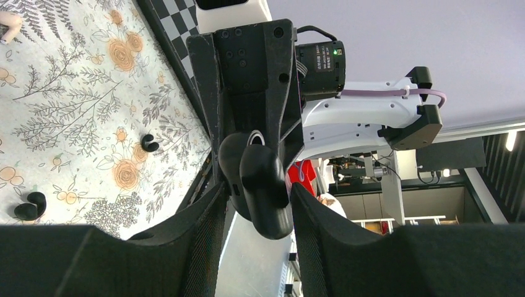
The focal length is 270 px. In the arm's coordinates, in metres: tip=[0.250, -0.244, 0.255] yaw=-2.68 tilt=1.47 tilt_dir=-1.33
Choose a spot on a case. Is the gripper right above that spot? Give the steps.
Case: pixel (263, 185)
Where the gripper would land: (19, 218)
Offset right in the image ~ -0.017 m, ignoring height (the point only appears right of the landing spot because of the viewpoint)
Offset up in the image ~ -0.007 m, ignoring height (the point only appears above the landing spot because of the viewpoint)
Image right, in the arm's axes = (cos(yaw), sin(yaw)) = (cos(-2.68), sin(-2.68)) = (-0.895, -0.445)
Image up, in the arm's axes = (-sin(yaw), cos(yaw)) = (0.445, -0.895)
Move = offset right * image right + offset up * image up = -0.017 * (-0.895, -0.445) + (-0.007) * (0.445, -0.895) = (0.012, 0.014) m
Goal = tip + move = (0.250, -0.244) + (0.012, 0.014) = (0.262, -0.230) m
Distance to move = sqrt(0.012**2 + 0.014**2) = 0.018 m
Lined up (within 0.02 m)? 0.018 < 0.02, so yes
